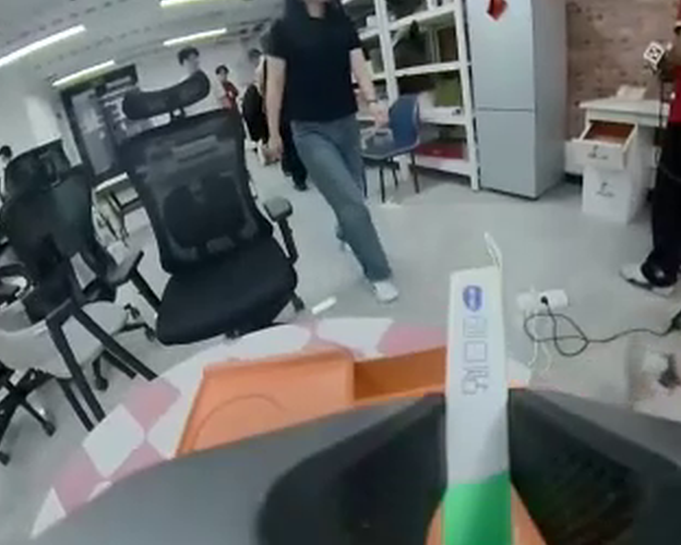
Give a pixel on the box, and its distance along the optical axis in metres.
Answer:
[282,391], 0.282 metres

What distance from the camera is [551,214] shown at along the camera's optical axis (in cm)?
182.3

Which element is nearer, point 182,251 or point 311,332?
point 311,332

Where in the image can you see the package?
(476, 413)

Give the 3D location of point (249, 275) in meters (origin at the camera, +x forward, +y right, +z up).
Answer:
(1.250, -0.328, -0.014)

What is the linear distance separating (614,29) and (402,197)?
2061 mm

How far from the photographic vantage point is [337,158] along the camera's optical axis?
1480 mm

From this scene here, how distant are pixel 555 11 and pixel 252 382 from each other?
8.264 ft

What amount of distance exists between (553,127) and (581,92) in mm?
387

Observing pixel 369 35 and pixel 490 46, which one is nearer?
pixel 490 46

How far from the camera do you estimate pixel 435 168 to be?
121.68 inches

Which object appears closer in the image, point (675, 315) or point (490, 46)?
point (675, 315)

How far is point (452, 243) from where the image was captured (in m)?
1.878

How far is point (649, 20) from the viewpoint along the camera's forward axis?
3.461 ft

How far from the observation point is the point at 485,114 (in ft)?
6.633

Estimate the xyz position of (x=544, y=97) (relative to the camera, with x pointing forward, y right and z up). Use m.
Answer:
(1.667, 1.264, 1.167)

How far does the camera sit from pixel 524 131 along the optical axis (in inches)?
71.29

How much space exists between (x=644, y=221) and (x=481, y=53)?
63.32 inches

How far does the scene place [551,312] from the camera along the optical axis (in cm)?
118.8
